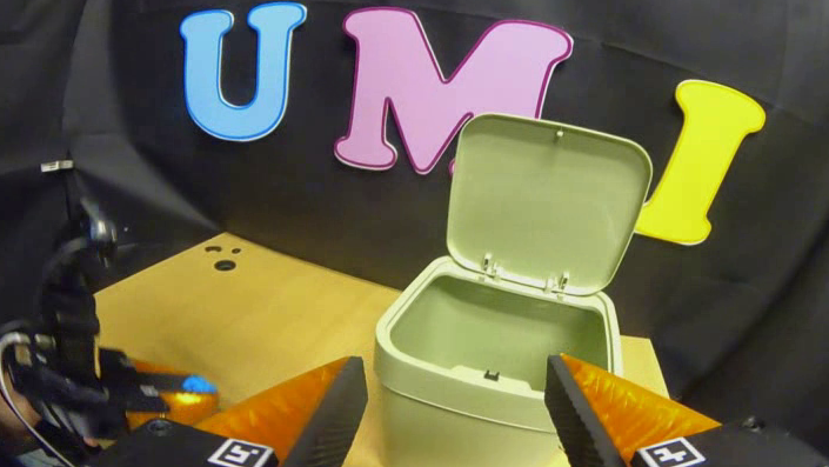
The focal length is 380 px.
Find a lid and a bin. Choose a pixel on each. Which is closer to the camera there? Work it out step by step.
Lid: at (547, 178), depth ≈ 36.1 cm
Bin: at (506, 305), depth ≈ 43.5 cm
Comparison: 36.1 < 43.5
Answer: lid
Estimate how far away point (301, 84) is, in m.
0.587
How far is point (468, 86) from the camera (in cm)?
53.5
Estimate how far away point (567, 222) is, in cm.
37.1
